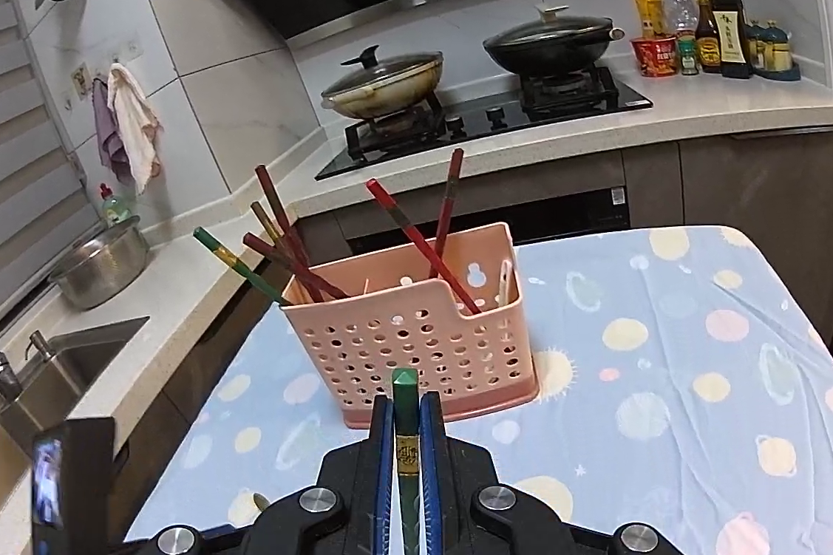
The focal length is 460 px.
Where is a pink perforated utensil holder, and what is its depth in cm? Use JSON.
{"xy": [477, 359], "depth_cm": 36.2}
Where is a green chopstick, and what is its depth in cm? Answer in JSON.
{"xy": [235, 265], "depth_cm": 31.5}
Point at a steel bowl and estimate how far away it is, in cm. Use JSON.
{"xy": [100, 265], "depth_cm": 82.5}
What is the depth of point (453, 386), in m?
0.380
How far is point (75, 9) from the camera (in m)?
0.724
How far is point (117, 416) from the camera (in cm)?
47.3
